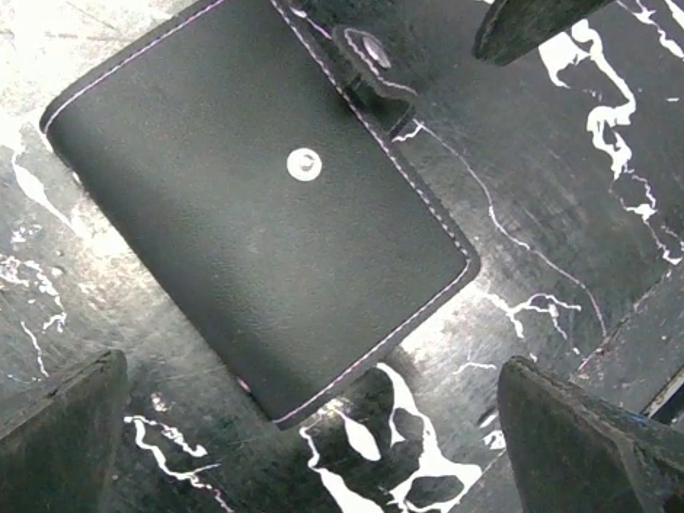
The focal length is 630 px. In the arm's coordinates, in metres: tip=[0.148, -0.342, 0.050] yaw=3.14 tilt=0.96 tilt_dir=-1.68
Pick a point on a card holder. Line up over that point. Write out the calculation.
Card holder: pixel (259, 193)
Where the gripper would land: (302, 366)
Gap right in the picture ~ -0.012 m
Gap up in the picture ~ 0.045 m
Picture right, in the arm's axes = (cos(yaw), sin(yaw)) = (cos(3.14), sin(3.14)) = (-1.000, 0.002)
Picture up, in the arm's axes = (-sin(yaw), cos(yaw)) = (-0.002, -1.000)
Move = gap right * picture right + gap up * picture up = -0.012 * (-1.000, 0.002) + 0.045 * (-0.002, -1.000) = (0.012, -0.045) m
New position = tip + move = (0.148, -0.342) + (0.012, -0.045) = (0.160, -0.387) m
Distance to move = sqrt(0.012**2 + (-0.045)**2) = 0.047 m
Lined up to begin with (within 0.02 m)? 0.047 >= 0.02, so no
